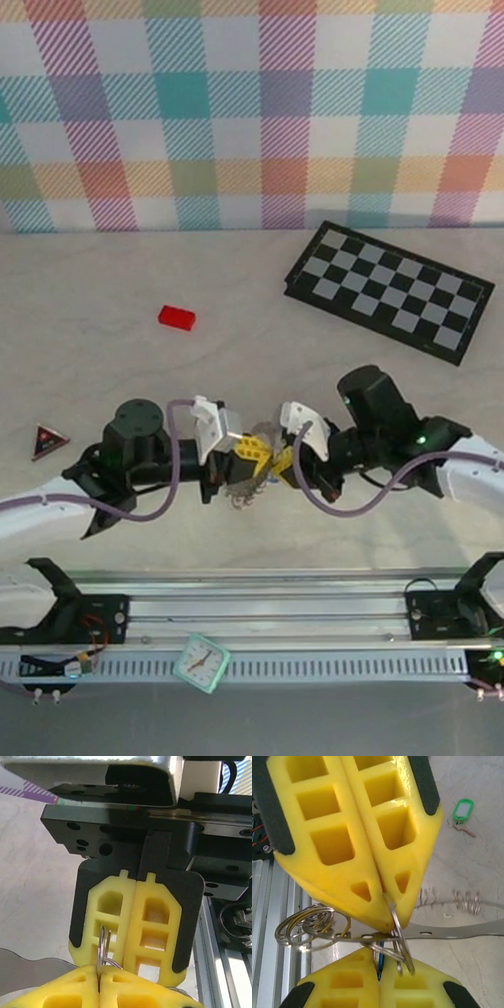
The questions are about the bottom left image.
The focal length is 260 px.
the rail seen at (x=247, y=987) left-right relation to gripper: Right.
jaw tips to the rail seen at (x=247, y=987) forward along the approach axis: 14.5 cm.
